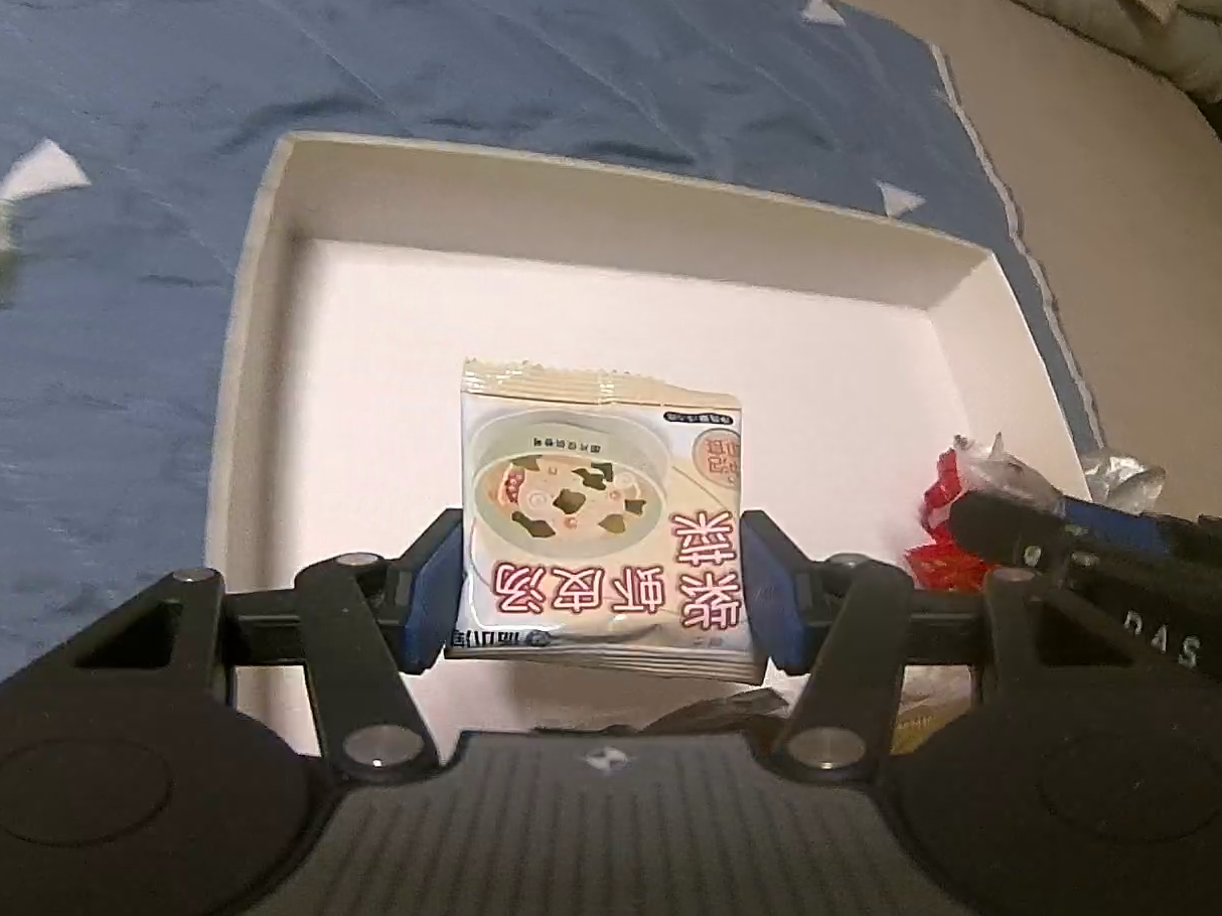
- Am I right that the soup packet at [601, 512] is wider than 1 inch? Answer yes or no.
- yes
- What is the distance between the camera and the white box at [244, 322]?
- about 7.3 inches
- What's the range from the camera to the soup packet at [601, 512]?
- about 5.3 inches
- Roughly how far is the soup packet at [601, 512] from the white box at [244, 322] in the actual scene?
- about 4.5 inches
